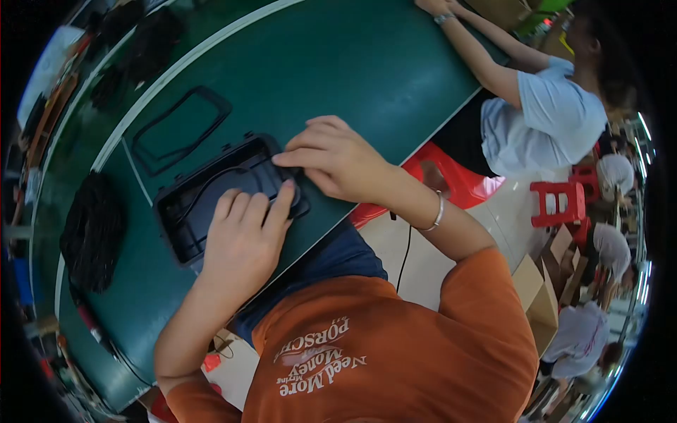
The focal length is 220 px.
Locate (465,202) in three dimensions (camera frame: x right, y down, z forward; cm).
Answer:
(46.0, -3.2, 63.8)

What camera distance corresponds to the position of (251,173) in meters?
0.264

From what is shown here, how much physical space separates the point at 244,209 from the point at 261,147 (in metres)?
0.097

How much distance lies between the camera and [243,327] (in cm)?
44.2

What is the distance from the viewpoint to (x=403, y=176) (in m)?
0.252

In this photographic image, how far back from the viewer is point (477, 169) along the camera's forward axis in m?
0.546

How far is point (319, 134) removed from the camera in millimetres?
221

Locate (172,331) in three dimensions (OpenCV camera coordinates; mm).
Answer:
(-202, 153, 188)

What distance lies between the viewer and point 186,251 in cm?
23.0

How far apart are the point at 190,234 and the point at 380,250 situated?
3.088ft

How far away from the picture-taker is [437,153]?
25.11 inches

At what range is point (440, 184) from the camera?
3.408 feet

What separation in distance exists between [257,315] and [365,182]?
381 millimetres

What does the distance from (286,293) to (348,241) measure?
0.180 metres

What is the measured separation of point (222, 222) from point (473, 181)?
71.8cm

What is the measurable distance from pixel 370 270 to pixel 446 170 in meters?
0.458

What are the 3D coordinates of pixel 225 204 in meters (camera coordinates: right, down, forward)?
(-0.108, -0.008, 0.202)

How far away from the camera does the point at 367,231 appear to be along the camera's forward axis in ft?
3.357
